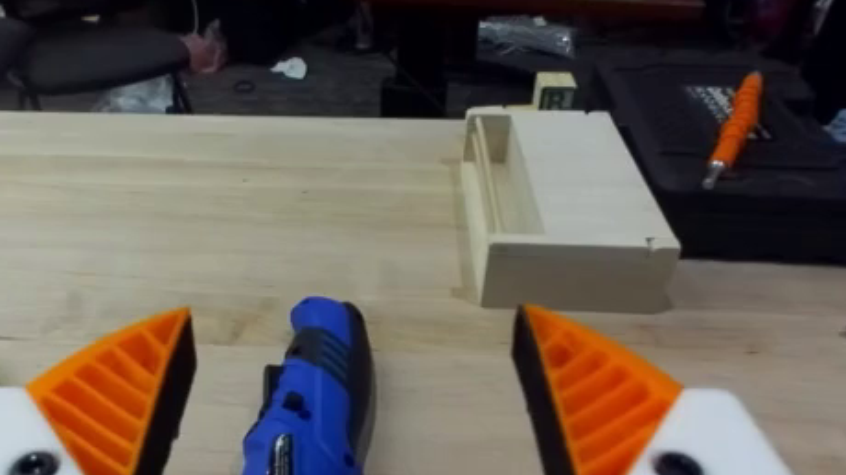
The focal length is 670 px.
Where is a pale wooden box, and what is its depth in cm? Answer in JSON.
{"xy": [571, 245], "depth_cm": 40.1}
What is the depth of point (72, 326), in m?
0.422
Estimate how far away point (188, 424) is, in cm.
36.1
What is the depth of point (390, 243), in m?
0.489
